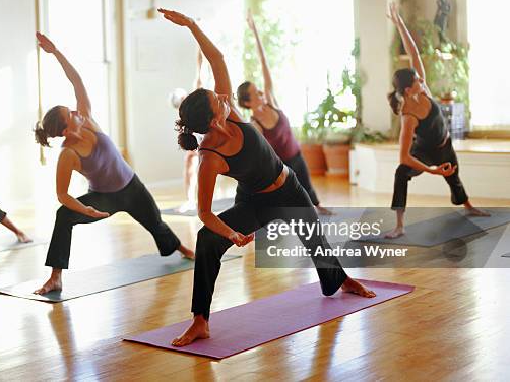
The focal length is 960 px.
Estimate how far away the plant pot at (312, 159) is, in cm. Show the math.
Endpoints: (310, 143), (318, 176)
Actual size ≈ 35.4 cm
Size in the image = √((318 - 310)² + (176 - 143)²) = 34 px
Depth = focal length · actual size / size in the image = 960 · 35.4 / 34 = 999.5 cm
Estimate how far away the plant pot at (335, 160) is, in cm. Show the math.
Endpoints: (336, 144), (336, 176)
Actual size ≈ 33.6 cm
Size in the image = 176 - 144 = 32 px
Depth = focal length · actual size / size in the image = 960 · 33.6 / 32 = 1008.0 cm
